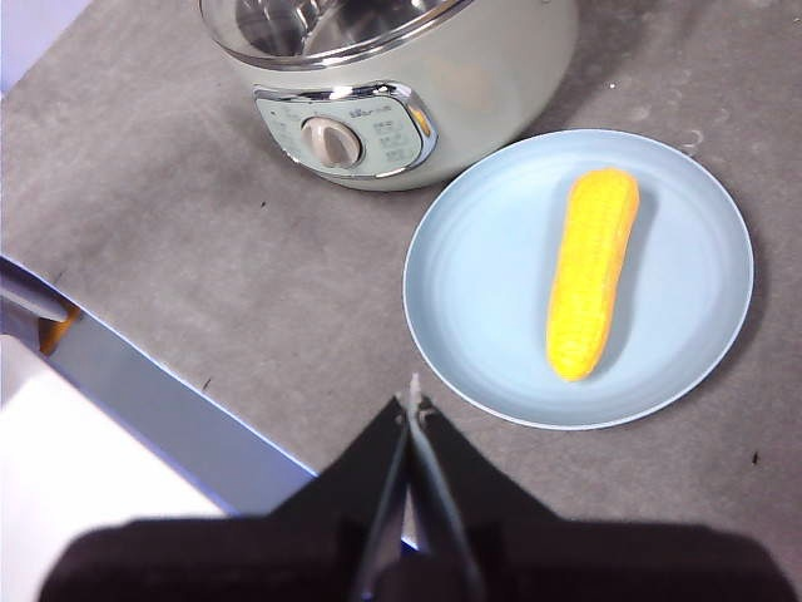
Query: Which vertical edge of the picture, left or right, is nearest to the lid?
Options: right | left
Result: left
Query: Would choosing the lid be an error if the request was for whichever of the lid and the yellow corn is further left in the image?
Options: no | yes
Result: no
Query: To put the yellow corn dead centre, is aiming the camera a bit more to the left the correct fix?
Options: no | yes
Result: no
